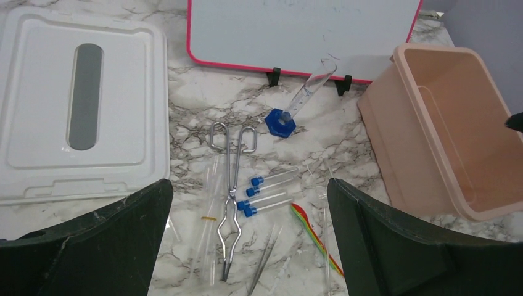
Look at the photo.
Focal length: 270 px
The gripper needs to line up with the white lid; what side-to-side move does that take (centimetres)? No need to be exact. Answer in JSON. Count right as positive. Answer: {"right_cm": -26}
What's the camera depth reading for the white lid (centimetres)? No need to be exact. Answer in JSON. Answer: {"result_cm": 33}
